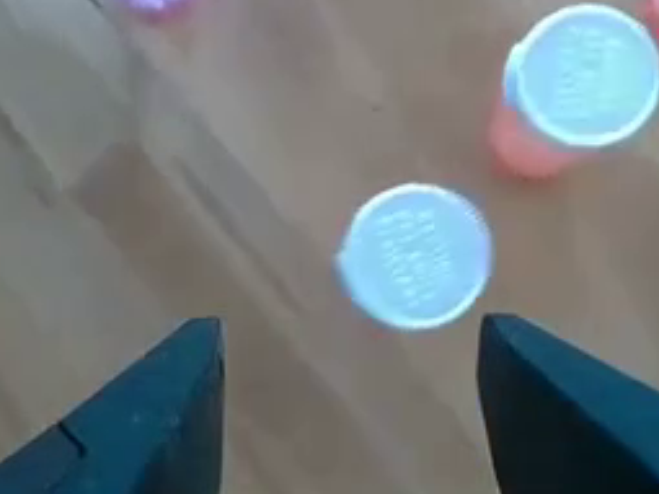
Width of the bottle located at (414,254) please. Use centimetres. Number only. 2.8
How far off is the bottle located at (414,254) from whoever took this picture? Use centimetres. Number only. 15.2
